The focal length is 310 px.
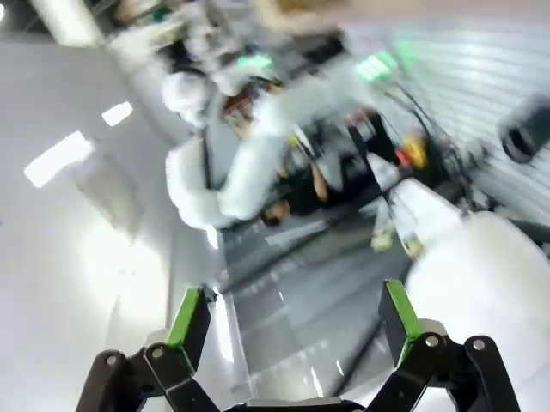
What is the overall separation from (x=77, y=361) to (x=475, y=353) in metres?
2.154

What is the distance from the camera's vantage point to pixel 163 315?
262.5 centimetres

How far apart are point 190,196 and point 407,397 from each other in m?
0.839

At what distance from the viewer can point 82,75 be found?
11.711 ft

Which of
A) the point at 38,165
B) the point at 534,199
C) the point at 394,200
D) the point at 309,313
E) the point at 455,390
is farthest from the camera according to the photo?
the point at 309,313

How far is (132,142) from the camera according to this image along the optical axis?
160.24 inches

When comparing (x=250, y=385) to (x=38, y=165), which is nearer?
(x=38, y=165)

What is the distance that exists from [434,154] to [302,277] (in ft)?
10.166

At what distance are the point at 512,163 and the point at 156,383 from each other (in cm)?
70.1

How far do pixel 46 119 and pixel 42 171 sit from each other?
0.754 metres

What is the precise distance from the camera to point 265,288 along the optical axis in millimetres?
3916

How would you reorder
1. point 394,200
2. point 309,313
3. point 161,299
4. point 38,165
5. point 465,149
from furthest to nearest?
point 309,313 → point 161,299 → point 38,165 → point 394,200 → point 465,149

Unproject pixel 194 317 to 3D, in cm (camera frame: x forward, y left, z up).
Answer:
(11.8, 3.2, -4.2)

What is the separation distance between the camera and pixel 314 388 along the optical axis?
259.9 cm

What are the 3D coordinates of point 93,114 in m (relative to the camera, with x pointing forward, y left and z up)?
(3.384, 2.312, 1.264)

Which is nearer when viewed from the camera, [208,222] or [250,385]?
[208,222]

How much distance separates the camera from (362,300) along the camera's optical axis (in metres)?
3.072

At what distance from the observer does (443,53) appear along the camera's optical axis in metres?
0.527

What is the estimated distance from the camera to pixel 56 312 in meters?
1.603

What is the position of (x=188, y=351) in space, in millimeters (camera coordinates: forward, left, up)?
(105, 32, -51)

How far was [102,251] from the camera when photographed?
7.772 feet

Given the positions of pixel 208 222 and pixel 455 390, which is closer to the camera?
pixel 455 390

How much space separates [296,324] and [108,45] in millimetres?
5777
